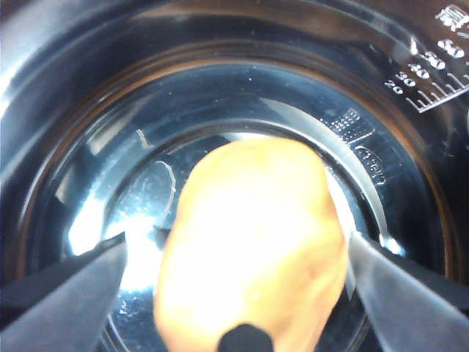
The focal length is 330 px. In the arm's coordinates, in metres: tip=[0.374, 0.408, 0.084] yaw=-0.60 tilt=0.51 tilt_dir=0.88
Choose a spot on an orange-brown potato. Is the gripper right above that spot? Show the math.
Orange-brown potato: at (253, 243)
Where the gripper would land: (239, 238)
Offset right in the picture ≈ 0.001 m
Offset up in the picture ≈ 0.001 m
Picture right, in the arm's axes = (cos(yaw), sin(yaw)) = (cos(-0.60), sin(-0.60)) = (0.825, -0.565)
Picture up, in the arm's axes = (-sin(yaw), cos(yaw)) = (0.565, 0.825)
Move = offset right × picture right + offset up × picture up = 0.001 × (0.825, -0.565) + 0.001 × (0.565, 0.825) = (0.001, 0.000) m
Goal = tip + move = (0.374, 0.408) + (0.001, 0.000) = (0.375, 0.408) m
Distance to move = √(0.001² + 0.000²) = 0.001 m
Lined up (within 0.02 m)? 0.001 < 0.02, so yes
